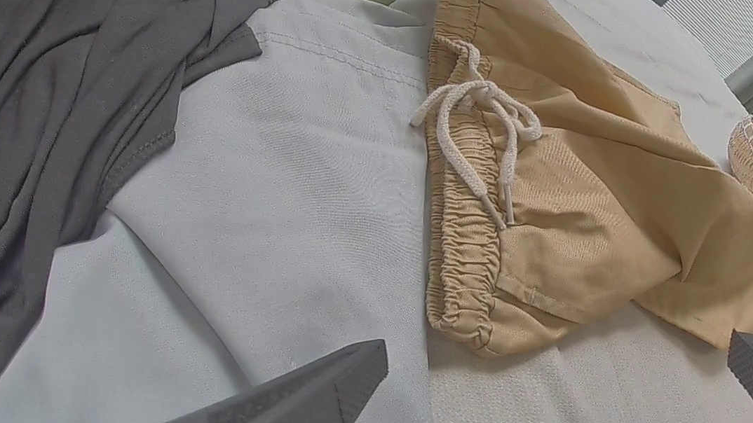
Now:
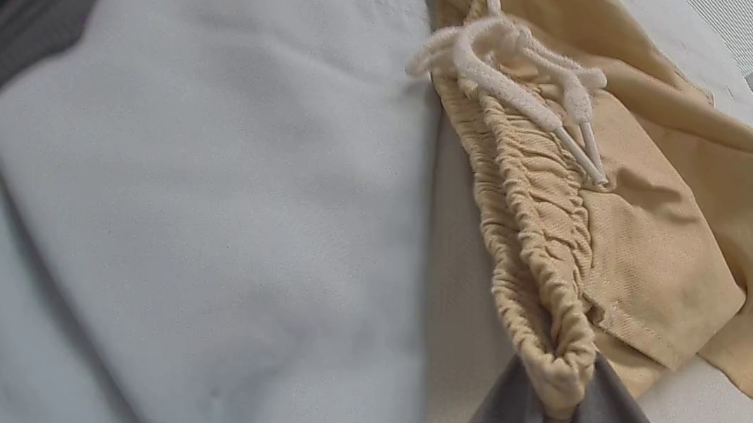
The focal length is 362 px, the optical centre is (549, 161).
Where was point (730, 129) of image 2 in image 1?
[663, 144]
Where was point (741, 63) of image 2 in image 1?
[722, 63]
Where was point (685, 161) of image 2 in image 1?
[626, 177]
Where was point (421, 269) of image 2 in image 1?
[420, 272]
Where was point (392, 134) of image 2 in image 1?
[393, 178]
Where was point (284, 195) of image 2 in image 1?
[327, 229]
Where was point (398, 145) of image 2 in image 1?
[398, 186]
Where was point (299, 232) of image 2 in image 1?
[338, 252]
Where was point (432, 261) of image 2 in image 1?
[427, 266]
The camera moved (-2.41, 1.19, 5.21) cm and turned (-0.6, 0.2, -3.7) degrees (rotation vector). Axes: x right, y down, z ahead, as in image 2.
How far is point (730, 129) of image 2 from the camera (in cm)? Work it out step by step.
In image 1: (663, 144)
Lens distortion: too large to triangulate
Estimated depth ≈ 18.6 cm
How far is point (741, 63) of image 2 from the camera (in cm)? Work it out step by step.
In image 1: (722, 63)
Lens distortion: too large to triangulate
Estimated depth ≈ 165.3 cm
